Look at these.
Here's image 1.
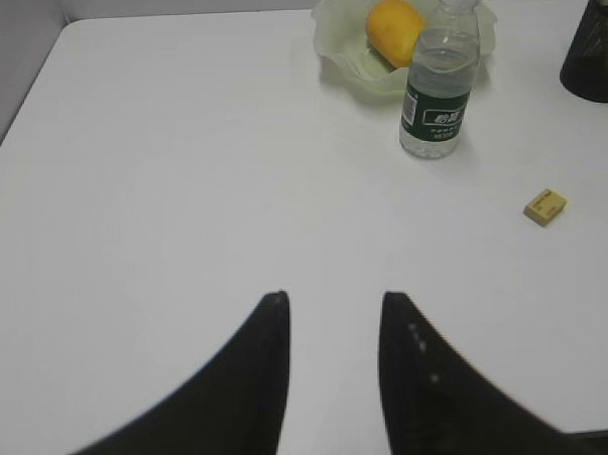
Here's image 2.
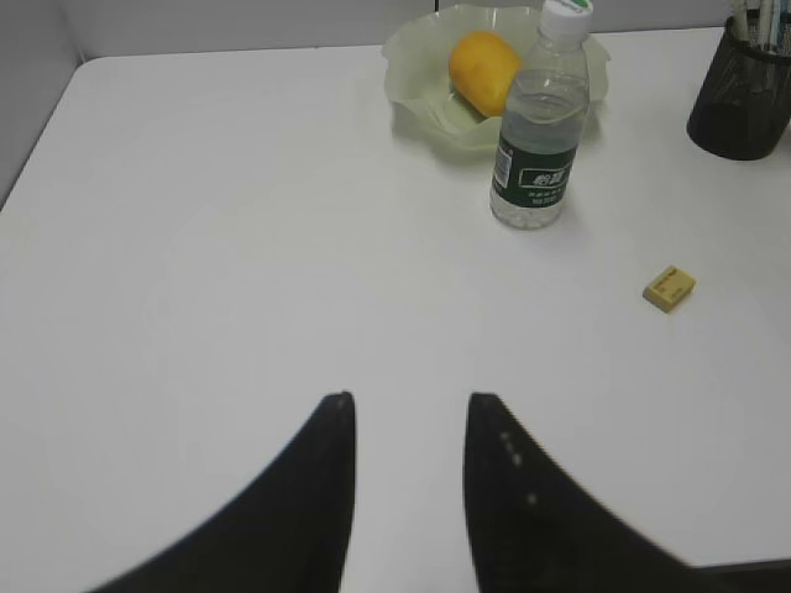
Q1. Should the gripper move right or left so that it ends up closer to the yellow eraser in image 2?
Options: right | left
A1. right

